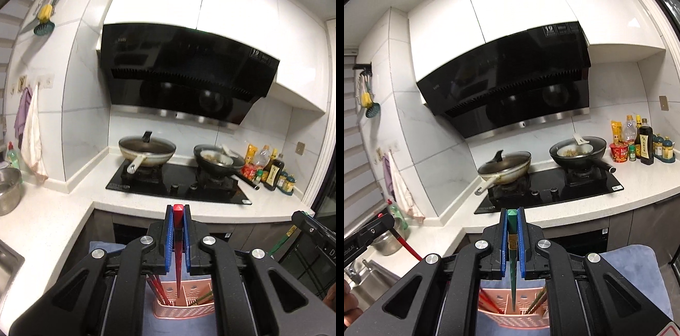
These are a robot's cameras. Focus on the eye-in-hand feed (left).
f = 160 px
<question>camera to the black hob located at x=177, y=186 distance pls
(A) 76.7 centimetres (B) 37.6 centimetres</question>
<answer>A</answer>
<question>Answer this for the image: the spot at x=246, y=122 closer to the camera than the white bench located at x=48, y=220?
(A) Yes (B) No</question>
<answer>B</answer>
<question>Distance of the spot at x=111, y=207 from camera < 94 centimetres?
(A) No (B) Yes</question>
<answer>B</answer>
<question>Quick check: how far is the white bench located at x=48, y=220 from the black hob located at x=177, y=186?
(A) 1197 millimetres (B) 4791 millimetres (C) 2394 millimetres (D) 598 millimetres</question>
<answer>D</answer>
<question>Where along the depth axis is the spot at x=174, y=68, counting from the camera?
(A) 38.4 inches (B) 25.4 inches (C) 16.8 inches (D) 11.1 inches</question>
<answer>B</answer>
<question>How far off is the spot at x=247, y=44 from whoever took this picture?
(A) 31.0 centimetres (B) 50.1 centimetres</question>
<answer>B</answer>
